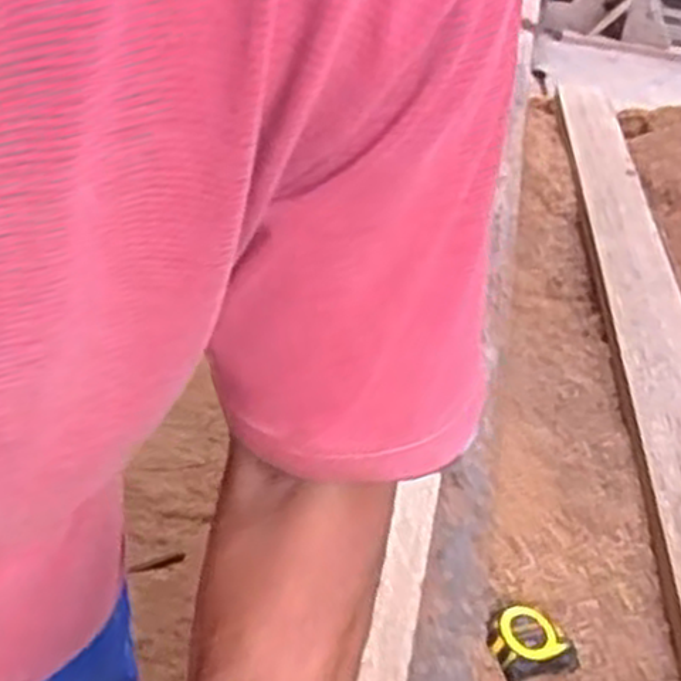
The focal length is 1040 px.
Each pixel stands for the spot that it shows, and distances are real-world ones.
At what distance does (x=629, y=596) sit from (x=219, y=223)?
86.7 centimetres

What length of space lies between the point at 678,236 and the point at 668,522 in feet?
2.27

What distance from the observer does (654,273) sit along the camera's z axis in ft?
5.05

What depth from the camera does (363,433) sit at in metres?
0.39

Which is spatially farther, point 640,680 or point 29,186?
point 640,680

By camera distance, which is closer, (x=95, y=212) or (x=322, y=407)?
(x=95, y=212)

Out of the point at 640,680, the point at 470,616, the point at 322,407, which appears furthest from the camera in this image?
the point at 640,680

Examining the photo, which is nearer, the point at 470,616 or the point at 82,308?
the point at 82,308

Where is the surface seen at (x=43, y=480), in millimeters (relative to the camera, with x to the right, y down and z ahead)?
(-101, 48, 349)

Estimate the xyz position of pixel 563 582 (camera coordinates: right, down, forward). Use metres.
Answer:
(0.221, 0.240, 1.038)

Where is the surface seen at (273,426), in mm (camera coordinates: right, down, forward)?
(-26, 33, 394)

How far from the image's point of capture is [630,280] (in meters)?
1.51

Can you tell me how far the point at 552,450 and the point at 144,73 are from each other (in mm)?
1059

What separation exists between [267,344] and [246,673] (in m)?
0.14

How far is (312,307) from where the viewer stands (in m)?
0.34

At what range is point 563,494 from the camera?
1171mm

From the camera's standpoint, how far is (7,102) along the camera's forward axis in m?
0.23

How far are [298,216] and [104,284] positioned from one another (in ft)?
0.20

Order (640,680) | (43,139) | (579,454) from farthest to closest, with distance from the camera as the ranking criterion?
(579,454)
(640,680)
(43,139)

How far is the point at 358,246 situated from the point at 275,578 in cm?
15.5

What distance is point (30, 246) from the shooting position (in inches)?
10.41

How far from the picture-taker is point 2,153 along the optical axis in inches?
9.55

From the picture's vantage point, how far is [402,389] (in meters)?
0.39
